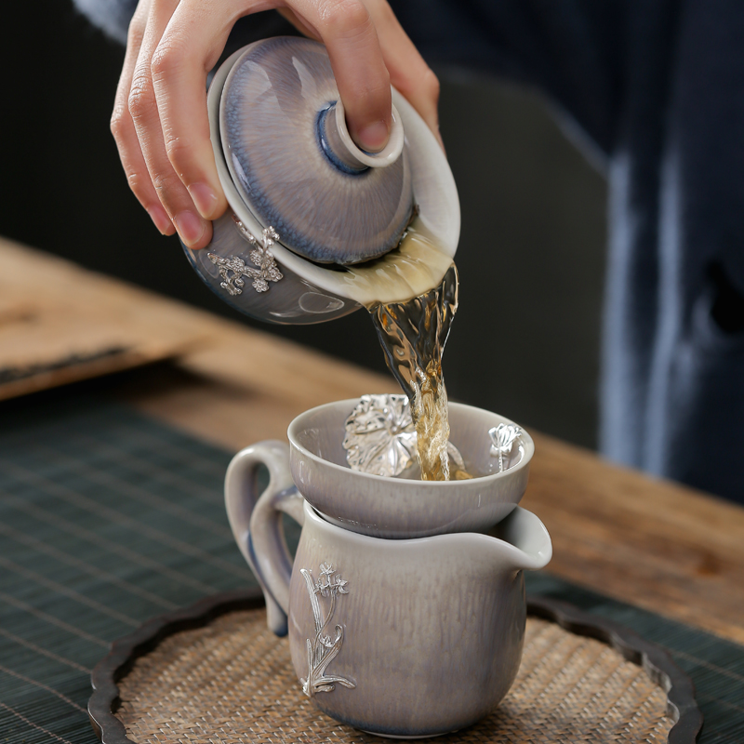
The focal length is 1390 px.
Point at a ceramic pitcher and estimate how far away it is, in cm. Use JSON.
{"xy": [387, 605], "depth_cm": 43.6}
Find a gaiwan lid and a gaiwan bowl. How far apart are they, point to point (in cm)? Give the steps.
Gaiwan lid: pixel (311, 157), depth ≈ 45.2 cm
Gaiwan bowl: pixel (299, 188), depth ≈ 45.0 cm
Gap across the image ≈ 1.1 cm
Depth gap = 45.2 - 45.0 = 0.2 cm
Distance = sqrt(gap across the image^2 + depth gap^2) = sqrt(1.1^2 + 0.2^2) = 1.1 cm
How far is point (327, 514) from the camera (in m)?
0.449
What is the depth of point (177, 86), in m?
0.449
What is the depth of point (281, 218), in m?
0.448
